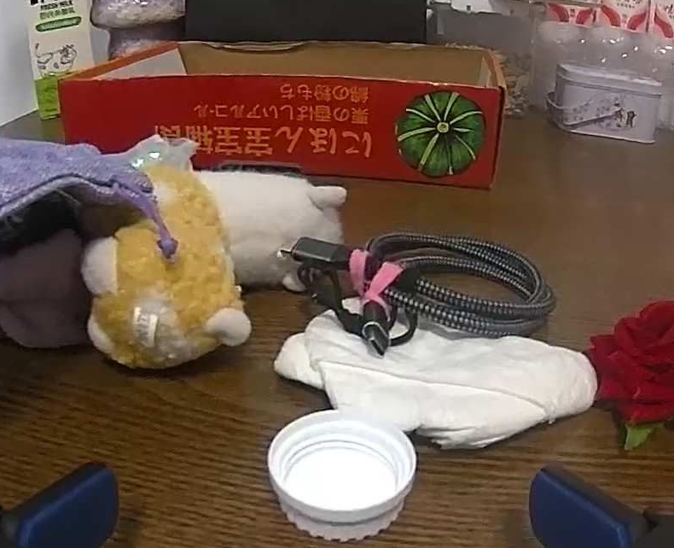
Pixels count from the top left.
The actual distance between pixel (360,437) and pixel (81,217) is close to 14cm.
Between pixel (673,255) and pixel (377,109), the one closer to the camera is pixel (673,255).
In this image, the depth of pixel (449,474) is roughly 19cm.
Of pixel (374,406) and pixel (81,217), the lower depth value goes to pixel (374,406).
